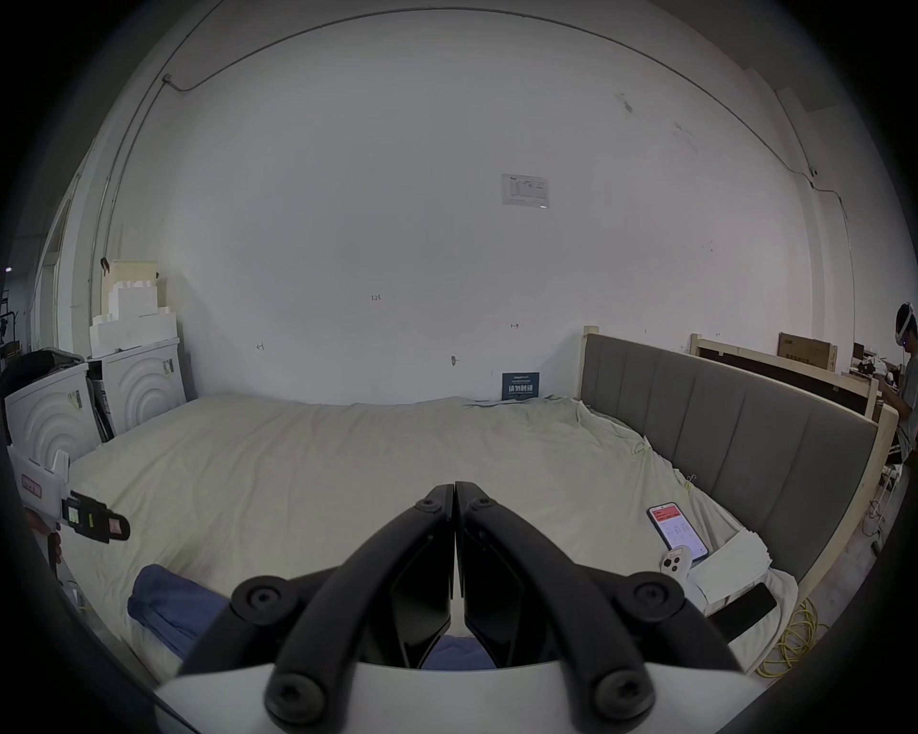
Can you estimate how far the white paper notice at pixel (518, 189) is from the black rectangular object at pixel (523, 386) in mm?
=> About 911mm.
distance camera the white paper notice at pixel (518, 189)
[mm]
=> About 1041mm.
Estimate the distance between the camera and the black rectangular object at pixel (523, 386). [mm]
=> About 1233mm.
